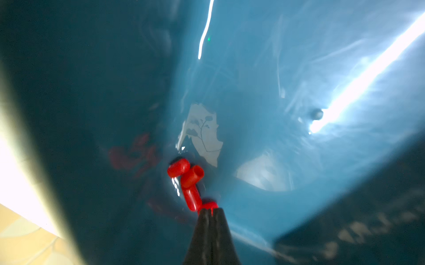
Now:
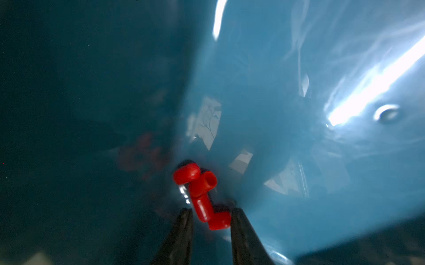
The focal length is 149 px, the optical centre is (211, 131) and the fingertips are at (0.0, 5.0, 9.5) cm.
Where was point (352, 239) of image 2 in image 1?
[314, 217]
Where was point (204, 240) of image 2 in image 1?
[188, 226]
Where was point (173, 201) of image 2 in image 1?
[166, 193]
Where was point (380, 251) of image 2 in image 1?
[337, 223]
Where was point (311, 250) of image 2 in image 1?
[284, 232]
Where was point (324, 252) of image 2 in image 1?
[295, 232]
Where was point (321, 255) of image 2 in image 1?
[294, 235]
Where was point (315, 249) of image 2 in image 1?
[288, 230]
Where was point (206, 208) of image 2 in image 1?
[195, 198]
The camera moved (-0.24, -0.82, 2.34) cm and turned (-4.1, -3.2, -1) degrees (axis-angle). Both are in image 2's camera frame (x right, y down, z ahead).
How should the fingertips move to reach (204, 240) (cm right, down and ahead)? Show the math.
In image 1: (188, 226)
Lens distortion: small
Without the rotation = (188, 226) rotated by (4.1, 3.2, 1) degrees = (196, 211)
Shift in y = 211 - 240 = -29 px
Pixels from centre = 211 - 131 = 80 px
Depth = (focal length · move down - pixels from centre · move ahead) / shift = (149 · (-0.82) - 80 · 2.34) / (-29) = (-122.18 - 187.2) / (-29) = -309.38 / (-29) = 10.7 cm
Right of the camera ≈ -0.5 cm
Down from the camera ≈ 7.4 cm
Offset = (right, down, depth) - fingertips = (-0.5, 7.4, 10.7) - (0.0, 5.0, 9.5) = (-0.5, 2.4, 1.2) cm
Is that point where the fingertips would close? no
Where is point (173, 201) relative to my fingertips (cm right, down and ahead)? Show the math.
In image 1: (166, 193)
Lens distortion: small
Without the rotation = (166, 193) rotated by (4.1, 3.2, 1) degrees = (175, 179)
Shift in y = 179 - 201 = -22 px
Pixels from centre = 179 - 131 = 48 px
Depth = (focal length · move down - pixels from centre · move ahead) / shift = (149 · (-0.82) - 48 · 2.34) / (-22) = (-122.18 - 112.32) / (-22) = -234.5 / (-22) = 10.7 cm
Right of the camera ≈ -2.7 cm
Down from the camera ≈ 4.7 cm
Offset = (right, down, depth) - fingertips = (-2.7, 4.7, 10.7) - (0.0, 5.0, 9.5) = (-2.7, -0.3, 1.2) cm
Is that point where the fingertips would close? maybe
